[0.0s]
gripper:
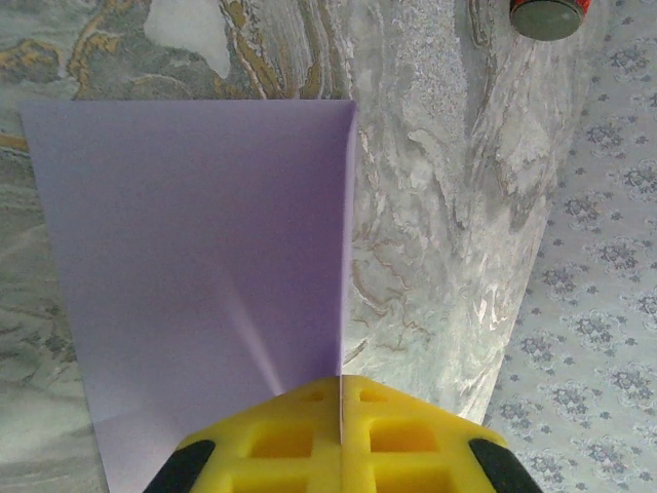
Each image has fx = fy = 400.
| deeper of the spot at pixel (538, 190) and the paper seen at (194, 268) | The spot at pixel (538, 190) |
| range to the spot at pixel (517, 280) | 496 millimeters |
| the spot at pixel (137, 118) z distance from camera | 81 millimeters |
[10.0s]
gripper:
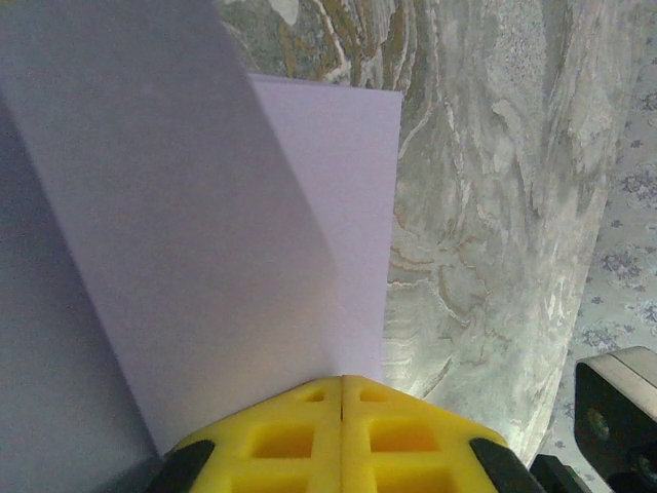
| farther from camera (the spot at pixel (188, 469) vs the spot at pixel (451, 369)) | The spot at pixel (451, 369) |
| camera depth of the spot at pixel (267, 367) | 78 millimeters |
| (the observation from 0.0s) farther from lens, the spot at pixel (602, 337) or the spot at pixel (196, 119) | The spot at pixel (602, 337) |
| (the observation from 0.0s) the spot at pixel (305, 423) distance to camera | 70 millimeters |
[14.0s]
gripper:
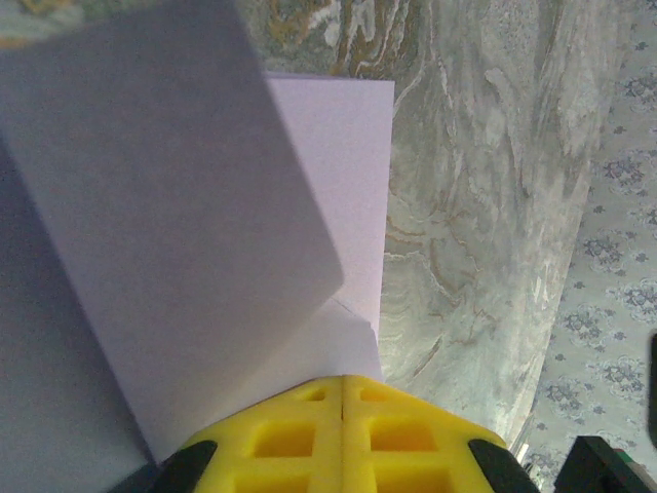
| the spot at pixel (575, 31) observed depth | 238 millimeters |
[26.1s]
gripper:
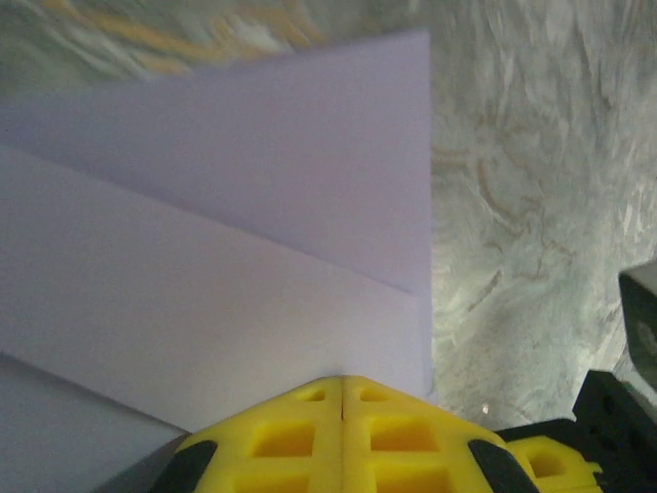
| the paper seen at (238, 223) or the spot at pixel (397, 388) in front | The paper seen at (238, 223) |
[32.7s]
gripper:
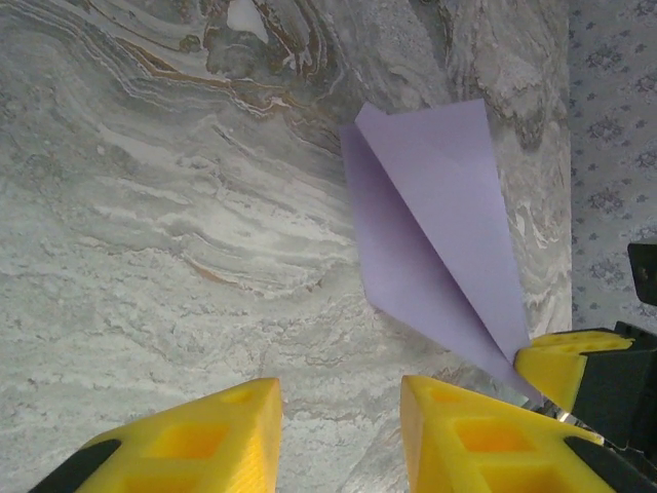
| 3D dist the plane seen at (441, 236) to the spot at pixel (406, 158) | 49 millimeters |
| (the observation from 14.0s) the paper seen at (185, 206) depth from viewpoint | 55 millimeters |
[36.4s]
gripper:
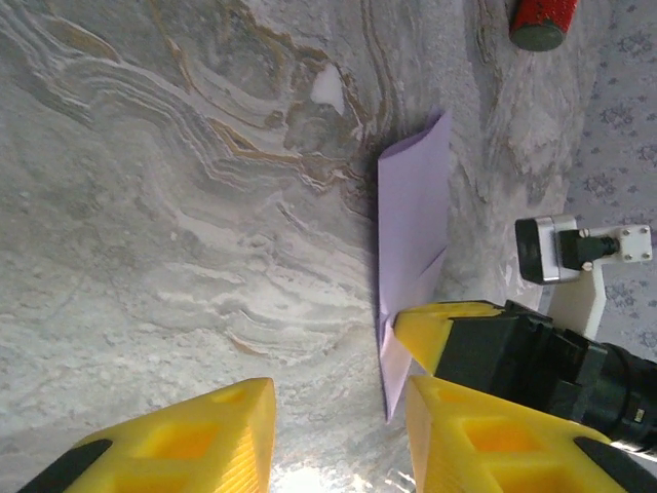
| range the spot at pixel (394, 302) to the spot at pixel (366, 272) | 43 millimeters |
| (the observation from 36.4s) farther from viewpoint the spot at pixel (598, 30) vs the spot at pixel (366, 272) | The spot at pixel (598, 30) |
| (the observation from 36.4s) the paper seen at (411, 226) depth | 251 millimeters |
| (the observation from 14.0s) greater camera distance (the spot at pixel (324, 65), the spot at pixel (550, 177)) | The spot at pixel (550, 177) |
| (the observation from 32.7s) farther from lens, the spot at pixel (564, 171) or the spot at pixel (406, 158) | The spot at pixel (564, 171) |
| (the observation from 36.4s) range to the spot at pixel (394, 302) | 256 millimeters |
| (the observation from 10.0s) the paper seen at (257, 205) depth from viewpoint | 68 millimeters |
